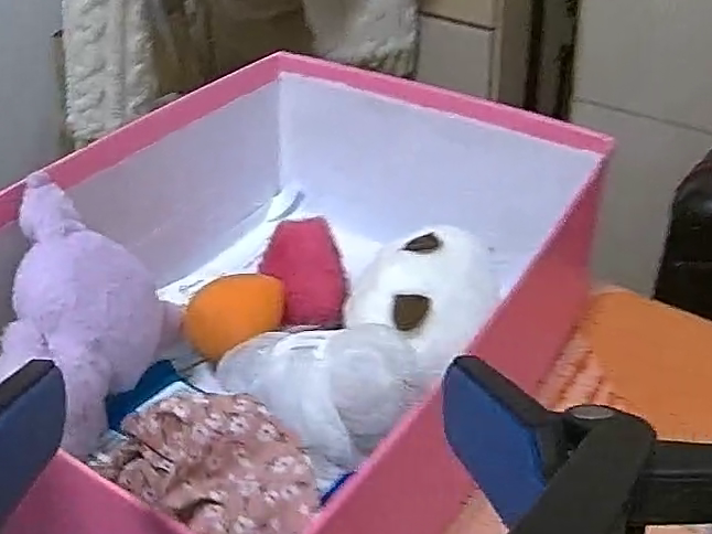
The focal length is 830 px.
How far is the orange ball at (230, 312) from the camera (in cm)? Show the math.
Real size ≈ 5.2 cm
Endpoints: (186, 337), (282, 284)
Size in the image = sqrt((282 - 186)^2 + (337 - 284)^2) = 110 px
Distance = focal length * real size / size in the image = 830 * 5.2 / 110 = 39.2 cm
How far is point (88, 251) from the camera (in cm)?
33.5
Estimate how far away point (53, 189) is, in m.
0.344
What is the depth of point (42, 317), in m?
0.318
